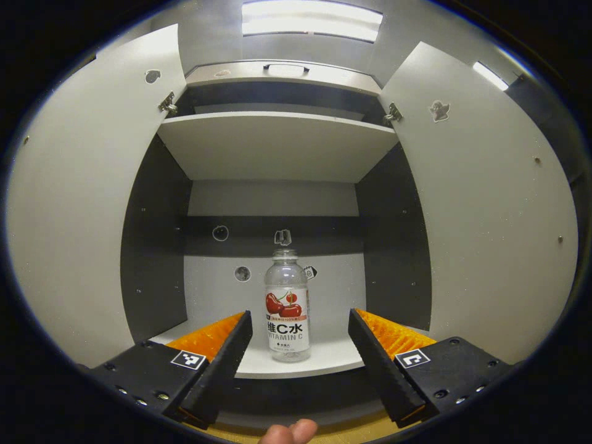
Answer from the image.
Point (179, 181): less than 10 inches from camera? No
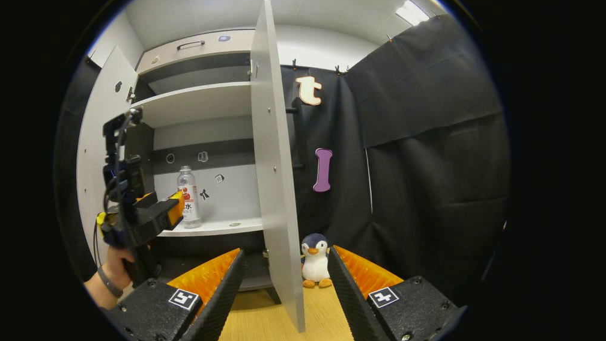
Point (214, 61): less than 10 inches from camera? No
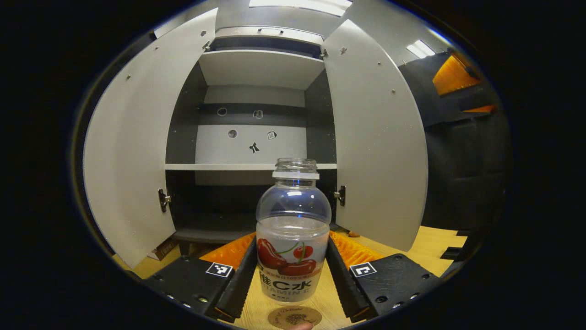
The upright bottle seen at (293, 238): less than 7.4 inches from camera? Yes
